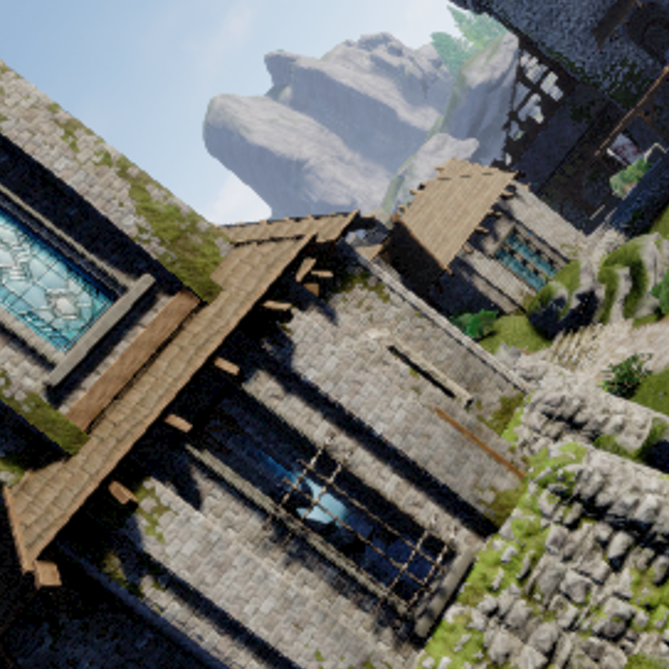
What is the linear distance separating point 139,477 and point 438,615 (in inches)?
208

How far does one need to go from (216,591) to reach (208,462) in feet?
6.62

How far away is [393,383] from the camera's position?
13.8 metres

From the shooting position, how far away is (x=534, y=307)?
34.3 metres

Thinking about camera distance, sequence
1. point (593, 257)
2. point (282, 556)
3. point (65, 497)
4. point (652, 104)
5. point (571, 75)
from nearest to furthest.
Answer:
point (65, 497) < point (282, 556) < point (593, 257) < point (652, 104) < point (571, 75)

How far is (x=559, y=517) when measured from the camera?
518 inches

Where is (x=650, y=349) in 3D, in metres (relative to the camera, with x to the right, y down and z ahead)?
(11.05, 0.63, 27.54)

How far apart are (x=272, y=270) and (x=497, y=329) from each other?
2386 centimetres

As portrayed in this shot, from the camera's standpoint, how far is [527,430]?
1732 centimetres

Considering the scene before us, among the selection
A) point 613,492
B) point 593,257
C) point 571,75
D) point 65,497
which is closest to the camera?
point 65,497

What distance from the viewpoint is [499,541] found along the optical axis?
13072 millimetres

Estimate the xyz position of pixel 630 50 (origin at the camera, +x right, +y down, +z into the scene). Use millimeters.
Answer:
(21170, -19888, 58533)

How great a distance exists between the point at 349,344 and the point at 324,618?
4.74m

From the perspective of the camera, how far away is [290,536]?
1228cm

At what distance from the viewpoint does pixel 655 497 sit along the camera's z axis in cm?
1323

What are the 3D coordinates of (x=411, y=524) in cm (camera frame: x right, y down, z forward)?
(130, 327, 1311)

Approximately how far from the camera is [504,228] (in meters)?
38.7

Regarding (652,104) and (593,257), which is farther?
(652,104)

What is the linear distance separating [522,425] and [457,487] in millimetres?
4647

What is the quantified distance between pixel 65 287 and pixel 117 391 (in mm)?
2026

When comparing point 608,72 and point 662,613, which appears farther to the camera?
point 608,72

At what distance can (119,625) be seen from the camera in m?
14.0

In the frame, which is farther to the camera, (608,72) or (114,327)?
(608,72)
